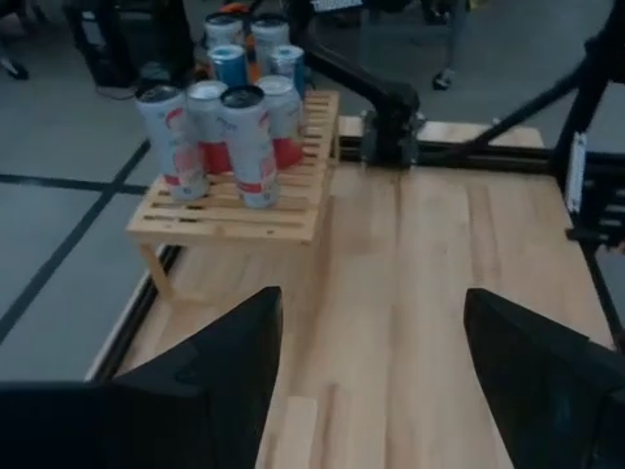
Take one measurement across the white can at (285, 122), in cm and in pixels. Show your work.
Physical size ≈ 12.7 cm
Edges: (274, 76), (296, 163)
Size in the image = sqrt((296 - 274)^2 + (163 - 76)^2) = 90 px
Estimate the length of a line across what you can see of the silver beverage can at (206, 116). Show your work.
Physical size ≈ 13.1 cm
Edges: (205, 81), (210, 173)
Size in the image = sqrt((210 - 205)^2 + (173 - 81)^2) = 92 px
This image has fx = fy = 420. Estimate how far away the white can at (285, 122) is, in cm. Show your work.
Distance from the camera = focal length * physical size / size in the image = 420 * 12.7 / 90 = 59.3 cm
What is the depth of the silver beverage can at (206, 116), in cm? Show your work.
Distance from the camera = focal length * physical size / size in the image = 420 * 13.1 / 92 = 59.8 cm
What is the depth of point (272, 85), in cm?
58.1
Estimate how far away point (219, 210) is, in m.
0.58
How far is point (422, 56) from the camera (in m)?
3.21
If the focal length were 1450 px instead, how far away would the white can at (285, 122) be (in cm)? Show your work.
Distance from the camera = focal length * physical size / size in the image = 1450 * 12.7 / 90 = 204.6 cm
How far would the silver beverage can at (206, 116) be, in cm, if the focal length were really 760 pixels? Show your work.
Distance from the camera = focal length * physical size / size in the image = 760 * 13.1 / 92 = 108.2 cm
